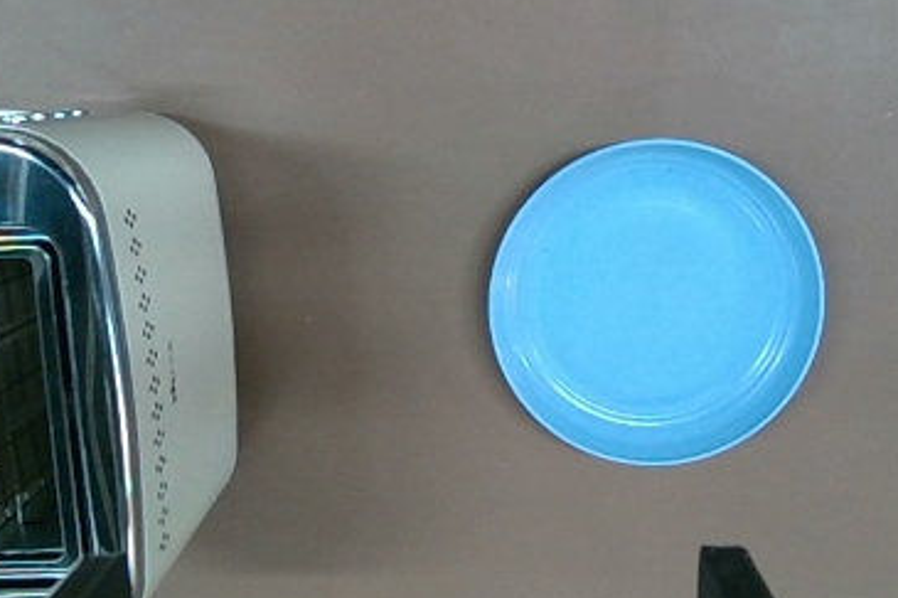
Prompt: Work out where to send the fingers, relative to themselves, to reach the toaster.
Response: left: 0.170 meters, up: 0.031 meters and forward: 0.241 meters

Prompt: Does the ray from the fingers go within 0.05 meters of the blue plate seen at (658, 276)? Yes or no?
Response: no

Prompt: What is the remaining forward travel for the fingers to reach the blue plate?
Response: about 0.414 meters

